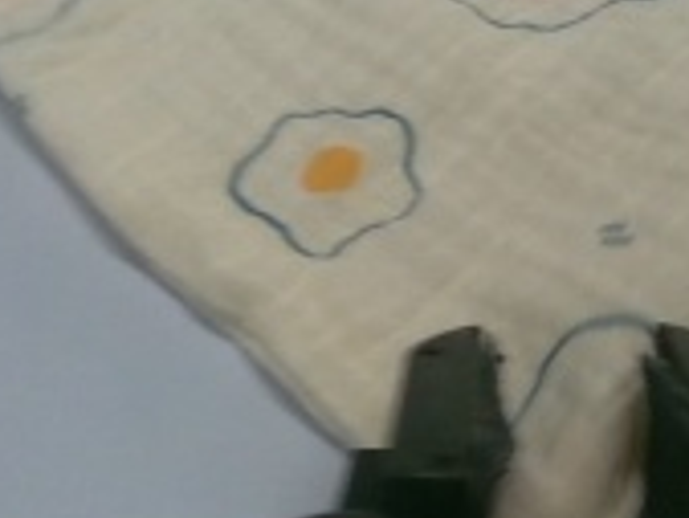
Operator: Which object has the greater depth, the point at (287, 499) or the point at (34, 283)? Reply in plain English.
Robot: The point at (34, 283), it's more distant.
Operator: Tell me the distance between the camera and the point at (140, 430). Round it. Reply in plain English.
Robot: Close to 15 centimetres.
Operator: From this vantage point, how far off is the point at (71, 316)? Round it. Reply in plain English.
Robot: I'd estimate 16 centimetres.
